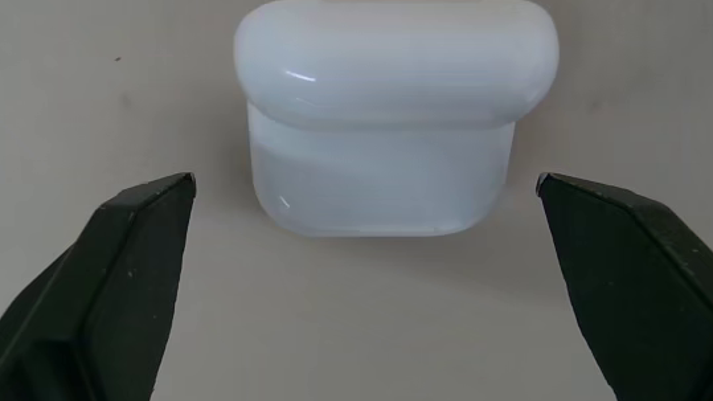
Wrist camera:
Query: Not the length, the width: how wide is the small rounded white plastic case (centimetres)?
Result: I'd estimate 4.9 centimeters.
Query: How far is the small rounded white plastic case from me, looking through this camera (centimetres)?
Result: Close to 8.0 centimeters.
